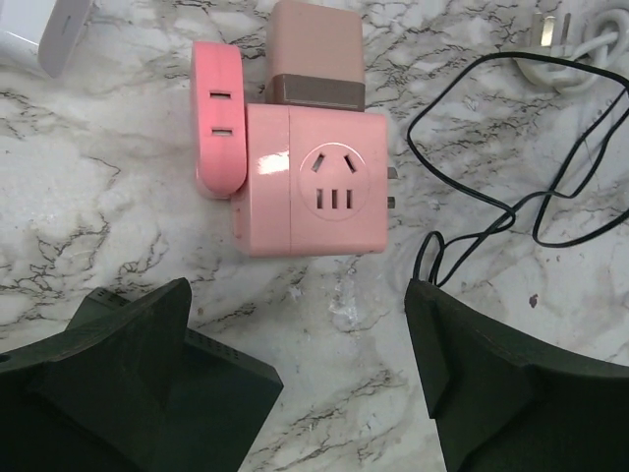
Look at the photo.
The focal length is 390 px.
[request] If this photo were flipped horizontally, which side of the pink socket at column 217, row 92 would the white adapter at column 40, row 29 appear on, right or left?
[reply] right
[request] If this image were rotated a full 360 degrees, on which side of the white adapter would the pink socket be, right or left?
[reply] right
